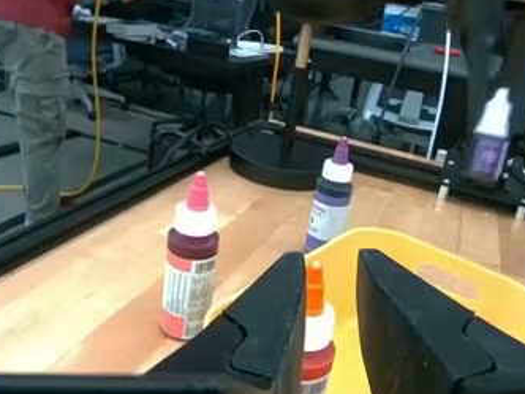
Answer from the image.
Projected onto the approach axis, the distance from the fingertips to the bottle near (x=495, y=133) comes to 7 inches.
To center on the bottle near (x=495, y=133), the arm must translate right.
